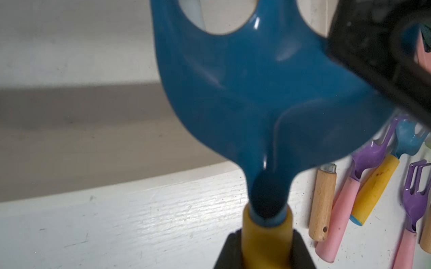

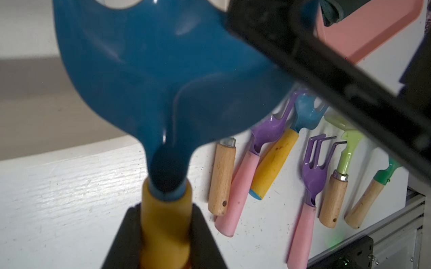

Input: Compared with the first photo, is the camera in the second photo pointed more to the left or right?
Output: right
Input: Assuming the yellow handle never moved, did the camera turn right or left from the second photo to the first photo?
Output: left
